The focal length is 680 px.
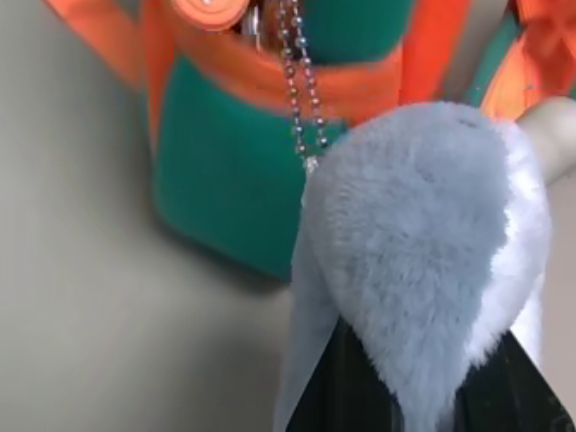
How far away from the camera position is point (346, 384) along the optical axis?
9.2cm

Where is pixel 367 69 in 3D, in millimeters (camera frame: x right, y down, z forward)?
(20, -36, 171)

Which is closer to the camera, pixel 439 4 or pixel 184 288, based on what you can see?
pixel 439 4

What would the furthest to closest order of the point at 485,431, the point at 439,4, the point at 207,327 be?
the point at 207,327 → the point at 439,4 → the point at 485,431

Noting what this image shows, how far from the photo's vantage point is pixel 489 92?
19.9 cm

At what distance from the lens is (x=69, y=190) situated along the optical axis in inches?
10.29

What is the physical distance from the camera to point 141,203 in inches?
10.38

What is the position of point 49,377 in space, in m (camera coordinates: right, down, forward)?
(-0.073, 0.050, 0.214)

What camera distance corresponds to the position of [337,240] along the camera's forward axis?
106 millimetres

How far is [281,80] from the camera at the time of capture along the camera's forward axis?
17.2cm

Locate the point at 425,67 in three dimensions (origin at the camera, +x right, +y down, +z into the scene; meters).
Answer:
(0.036, -0.039, 0.180)

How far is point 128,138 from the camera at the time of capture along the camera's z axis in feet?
0.920

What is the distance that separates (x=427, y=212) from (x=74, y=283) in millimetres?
166

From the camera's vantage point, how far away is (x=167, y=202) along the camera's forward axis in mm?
222

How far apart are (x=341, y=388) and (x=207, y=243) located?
14.6 cm

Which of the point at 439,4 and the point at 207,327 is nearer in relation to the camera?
the point at 439,4

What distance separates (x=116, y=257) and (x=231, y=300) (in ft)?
0.141

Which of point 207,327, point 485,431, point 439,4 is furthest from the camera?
point 207,327

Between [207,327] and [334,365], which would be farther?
[207,327]

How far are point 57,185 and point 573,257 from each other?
21.8 centimetres

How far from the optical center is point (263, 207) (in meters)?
0.206

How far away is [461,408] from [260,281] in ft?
0.551

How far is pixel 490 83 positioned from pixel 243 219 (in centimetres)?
8.5
